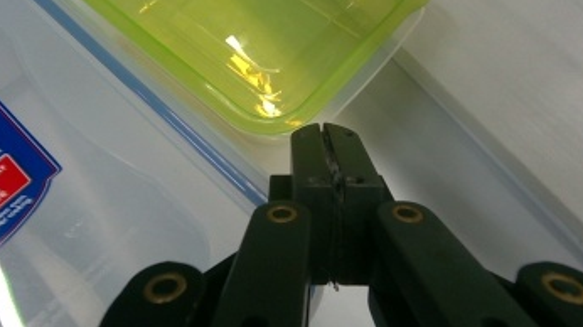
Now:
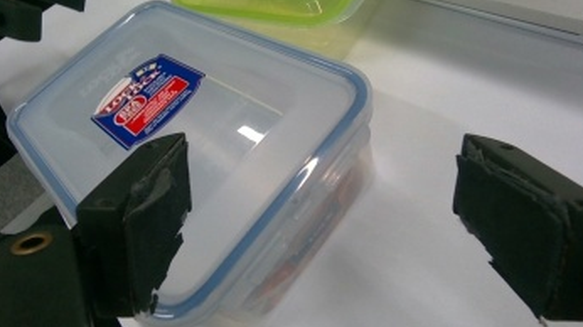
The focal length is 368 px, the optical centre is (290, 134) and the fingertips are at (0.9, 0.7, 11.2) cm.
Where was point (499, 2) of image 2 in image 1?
[510, 152]
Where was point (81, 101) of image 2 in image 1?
out of view
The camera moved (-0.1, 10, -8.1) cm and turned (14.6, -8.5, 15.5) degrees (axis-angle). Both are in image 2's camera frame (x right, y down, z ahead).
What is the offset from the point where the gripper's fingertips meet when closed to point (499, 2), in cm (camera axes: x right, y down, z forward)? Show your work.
In image 1: (510, 152)
Lens distortion: small
With the camera's turn undone = (510, 152) rotated by (-14.6, 8.5, -15.5) degrees = (609, 178)
Disparity in y = 178 - 2 = 176 px
Pixels from centre = 178 - 134 = 44 px
Depth = (focal length * move down - pixels from centre * move ahead) / disparity = (368 * 10 - 44 * (-8.1)) / 176 = (3680 - (-356.4)) / 176 = 4036.4 / 176 = 22.9 cm
Right of the camera = (x - centre x) * depth / focal length = (499 - 290) * 22.9 / 368 = 13.0 cm
Down from the camera = (y - centre y) * depth / focal length = (2 - 134) * 22.9 / 368 = -8.2 cm
Offset = (right, down, depth) - fingertips = (13.0, -8.2, 22.9) - (0.9, 0.7, 11.2) = (12.1, -8.9, 11.7) cm
Is that point where the fingertips would close? no
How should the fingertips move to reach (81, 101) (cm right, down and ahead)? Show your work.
In image 1: out of view, so can't triangulate
Depth: about 20.2 cm
Right of the camera = (x - centre x) * depth / focal length = (81 - 290) * 20.2 / 368 = -11.5 cm
Down from the camera = (y - centre y) * depth / focal length = (101 - 134) * 20.2 / 368 = -1.8 cm
Offset = (right, down, depth) - fingertips = (-11.5, -1.8, 20.2) - (0.9, 0.7, 11.2) = (-12.4, -2.5, 9.0) cm
Is that point where the fingertips would close? no
